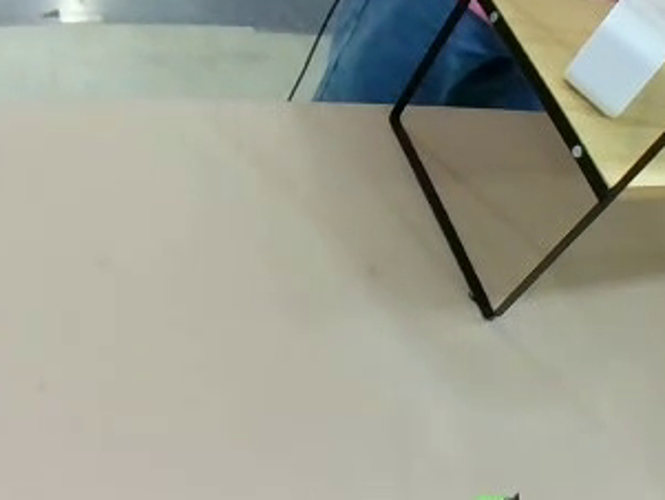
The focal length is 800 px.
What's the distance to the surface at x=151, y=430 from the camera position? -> approximately 49.9 centimetres
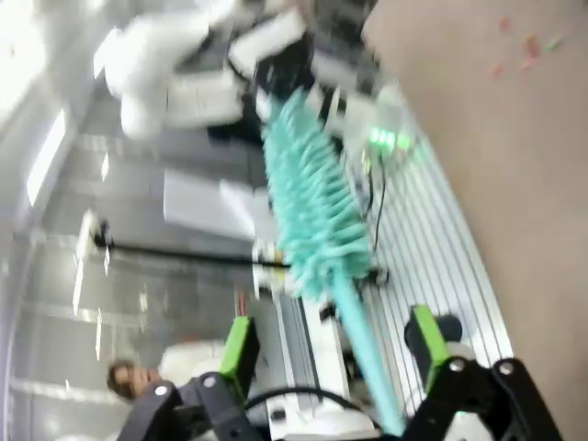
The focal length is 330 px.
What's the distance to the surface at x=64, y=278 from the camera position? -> approximately 237.1 centimetres
